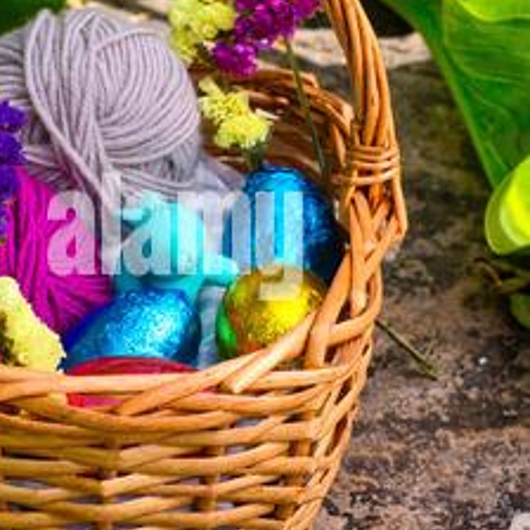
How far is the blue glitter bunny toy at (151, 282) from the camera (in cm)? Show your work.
Edges: (68, 344), (216, 344)
Real span ≈ 5.5 cm
Apparent span = 216 − 68 = 148 px
Focal length ≈ 3880 px
Distance from the camera = focal length × real span ÷ apparent span = 3880 × 5.5 ÷ 148 = 144.2 cm
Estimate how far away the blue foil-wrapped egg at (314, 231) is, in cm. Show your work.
Edges: (247, 174), (335, 270)
Real span ≈ 4.9 cm
Apparent span = √((335 − 247)² + (270 − 174)²) = 130 px
Distance from the camera = focal length × real span ÷ apparent span = 3880 × 4.9 ÷ 130 = 146.2 cm
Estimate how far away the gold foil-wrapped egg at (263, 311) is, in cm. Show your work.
Edges: (218, 353), (323, 286)
Real span ≈ 4.5 cm
Apparent span = √((323 − 218)² + (353 − 286)²) = 125 px
Distance from the camera = focal length × real span ÷ apparent span = 3880 × 4.5 ÷ 125 = 139.7 cm
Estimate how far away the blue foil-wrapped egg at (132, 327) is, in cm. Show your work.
Edges: (68, 347), (199, 342)
Real span ≈ 4.8 cm
Apparent span = √((199 − 68)² + (347 − 342)²) = 131 px
Distance from the camera = focal length × real span ÷ apparent span = 3880 × 4.8 ÷ 131 = 142.2 cm
